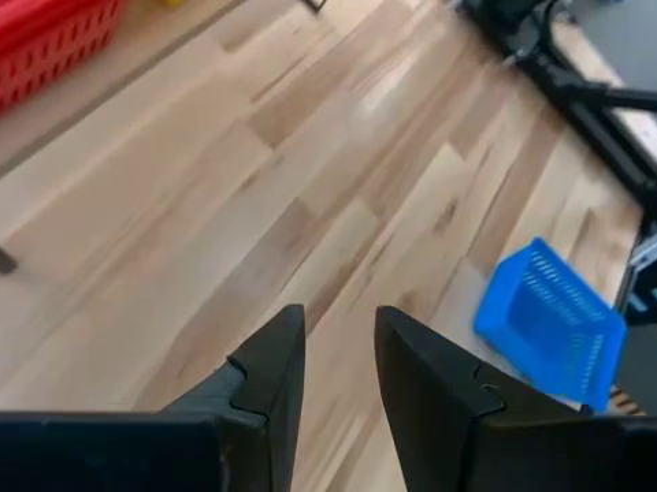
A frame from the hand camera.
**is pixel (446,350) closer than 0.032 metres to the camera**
no

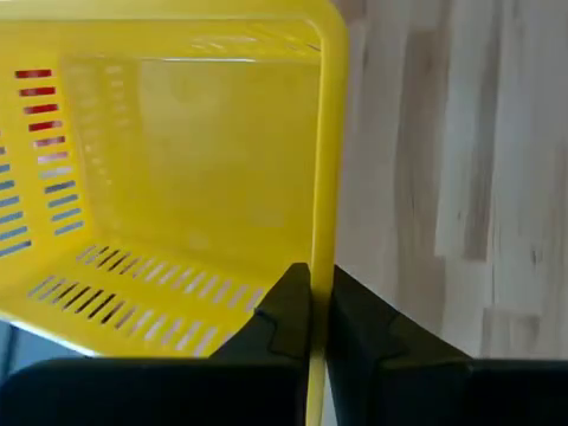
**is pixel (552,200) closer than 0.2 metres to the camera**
no

